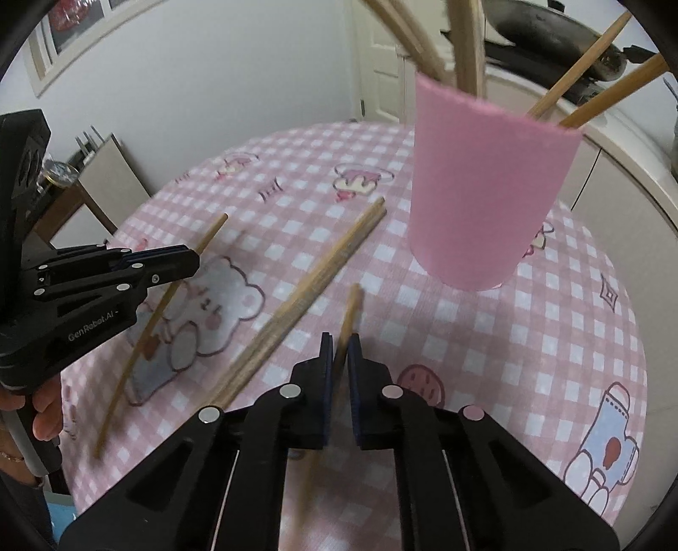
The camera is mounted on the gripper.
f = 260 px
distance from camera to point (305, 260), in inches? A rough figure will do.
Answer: The depth is 7 in.
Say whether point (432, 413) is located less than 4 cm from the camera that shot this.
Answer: Nope.
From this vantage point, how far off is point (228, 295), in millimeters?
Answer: Its depth is about 166 mm.
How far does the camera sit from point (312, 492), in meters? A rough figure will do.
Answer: 0.10 m.
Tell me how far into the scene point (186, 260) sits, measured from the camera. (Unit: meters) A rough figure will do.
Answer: Around 0.15 m.
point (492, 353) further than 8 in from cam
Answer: Nope.
